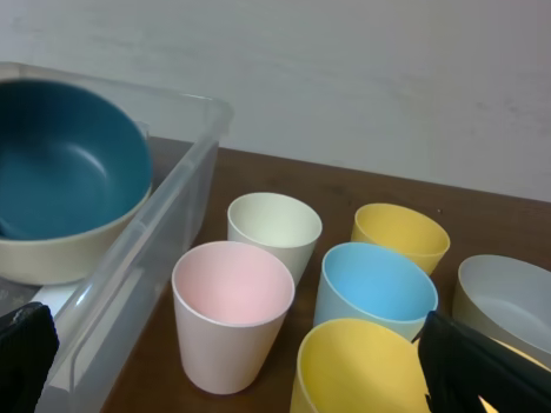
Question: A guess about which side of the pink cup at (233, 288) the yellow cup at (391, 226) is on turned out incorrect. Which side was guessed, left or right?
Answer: left

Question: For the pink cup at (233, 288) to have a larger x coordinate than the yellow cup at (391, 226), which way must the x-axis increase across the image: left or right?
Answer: left

